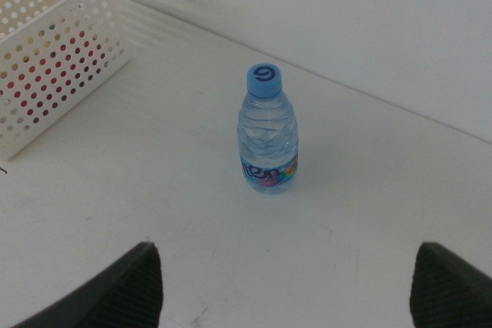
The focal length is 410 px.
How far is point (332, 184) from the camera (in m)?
0.488
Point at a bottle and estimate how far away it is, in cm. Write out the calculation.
Position in the image: (269, 132)
Opposite edges: (237, 127), (297, 127)
Apparent size = 297 − 237 = 60 px
True size ≈ 6.0 cm
Depth = focal length × true size / apparent size = 410 × 6.0 / 60 = 41.0 cm
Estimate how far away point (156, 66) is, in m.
0.615
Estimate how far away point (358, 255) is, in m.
0.434
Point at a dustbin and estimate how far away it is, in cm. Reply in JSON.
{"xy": [36, 74], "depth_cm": 48.7}
